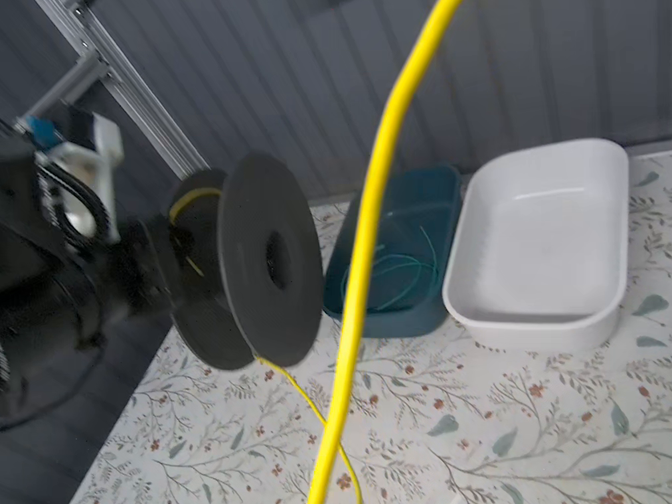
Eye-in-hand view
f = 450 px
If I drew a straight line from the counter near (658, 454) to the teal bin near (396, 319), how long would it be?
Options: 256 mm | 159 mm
256 mm
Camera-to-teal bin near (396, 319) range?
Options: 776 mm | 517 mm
517 mm
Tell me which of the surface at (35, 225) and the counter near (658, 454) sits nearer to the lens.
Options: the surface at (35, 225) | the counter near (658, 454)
the surface at (35, 225)
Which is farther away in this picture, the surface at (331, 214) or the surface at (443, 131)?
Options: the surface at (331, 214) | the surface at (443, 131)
the surface at (331, 214)
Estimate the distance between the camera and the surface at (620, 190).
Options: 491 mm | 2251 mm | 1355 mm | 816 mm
491 mm
